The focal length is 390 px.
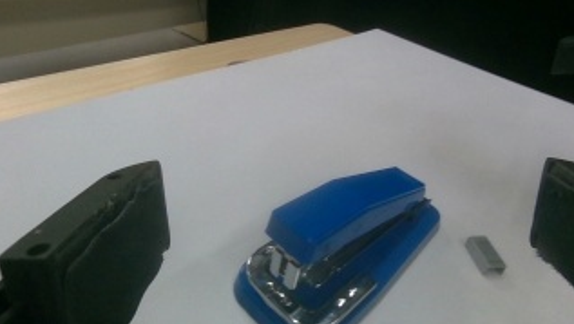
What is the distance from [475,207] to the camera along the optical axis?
0.274 meters

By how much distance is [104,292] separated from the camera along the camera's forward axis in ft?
0.221

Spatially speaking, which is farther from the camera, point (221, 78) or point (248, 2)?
point (248, 2)

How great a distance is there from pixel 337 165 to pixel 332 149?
20 mm

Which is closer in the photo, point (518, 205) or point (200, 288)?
point (200, 288)

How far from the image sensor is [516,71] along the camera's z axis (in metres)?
0.723

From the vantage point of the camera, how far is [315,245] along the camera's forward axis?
0.154 meters

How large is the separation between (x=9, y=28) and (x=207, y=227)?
137.4 centimetres

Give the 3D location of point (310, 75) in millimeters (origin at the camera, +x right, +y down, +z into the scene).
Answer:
(26, -94, 421)

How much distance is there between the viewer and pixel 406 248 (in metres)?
0.221

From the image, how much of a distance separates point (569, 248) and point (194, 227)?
0.616ft

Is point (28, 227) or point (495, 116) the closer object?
point (28, 227)

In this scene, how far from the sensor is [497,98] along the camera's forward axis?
44.0 cm

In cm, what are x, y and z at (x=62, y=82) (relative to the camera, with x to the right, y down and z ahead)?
(-21.2, -7.6, 38.0)

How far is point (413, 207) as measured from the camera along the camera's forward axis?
0.232m

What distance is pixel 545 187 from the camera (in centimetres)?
8.5

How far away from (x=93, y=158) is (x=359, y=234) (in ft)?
0.606
